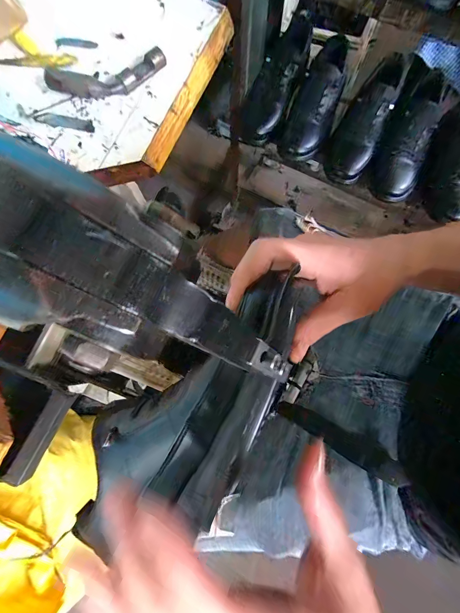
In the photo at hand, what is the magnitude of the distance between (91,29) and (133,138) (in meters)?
0.200

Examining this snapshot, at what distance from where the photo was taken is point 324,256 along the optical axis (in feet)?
0.664

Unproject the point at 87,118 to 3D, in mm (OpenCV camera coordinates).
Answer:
(-199, -261, 397)

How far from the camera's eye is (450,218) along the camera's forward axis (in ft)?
1.971

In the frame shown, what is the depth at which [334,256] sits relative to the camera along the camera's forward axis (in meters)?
0.205

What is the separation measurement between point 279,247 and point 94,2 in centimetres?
54.7

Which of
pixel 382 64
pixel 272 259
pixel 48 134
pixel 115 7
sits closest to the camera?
pixel 272 259

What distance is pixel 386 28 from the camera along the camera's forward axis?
0.544 m

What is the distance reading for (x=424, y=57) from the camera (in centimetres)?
54.8

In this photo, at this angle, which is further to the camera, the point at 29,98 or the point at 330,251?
the point at 29,98

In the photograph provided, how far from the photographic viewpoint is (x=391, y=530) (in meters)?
0.394

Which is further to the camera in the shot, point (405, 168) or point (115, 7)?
point (405, 168)

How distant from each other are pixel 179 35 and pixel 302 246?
1.434 ft

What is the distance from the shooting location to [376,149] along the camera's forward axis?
627 mm

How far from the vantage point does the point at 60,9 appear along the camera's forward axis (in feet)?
1.400

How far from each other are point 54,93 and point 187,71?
0.625ft

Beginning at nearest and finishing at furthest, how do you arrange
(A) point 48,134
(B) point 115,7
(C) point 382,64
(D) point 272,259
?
(D) point 272,259 → (A) point 48,134 → (B) point 115,7 → (C) point 382,64

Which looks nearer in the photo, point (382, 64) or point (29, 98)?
point (29, 98)

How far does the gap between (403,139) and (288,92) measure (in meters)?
0.270

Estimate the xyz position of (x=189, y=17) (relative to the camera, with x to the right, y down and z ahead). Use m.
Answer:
(-0.060, -0.435, 0.429)

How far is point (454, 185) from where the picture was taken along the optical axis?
1.975ft

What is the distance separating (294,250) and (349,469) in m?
0.368

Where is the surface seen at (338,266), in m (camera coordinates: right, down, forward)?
(0.078, -0.029, 0.206)
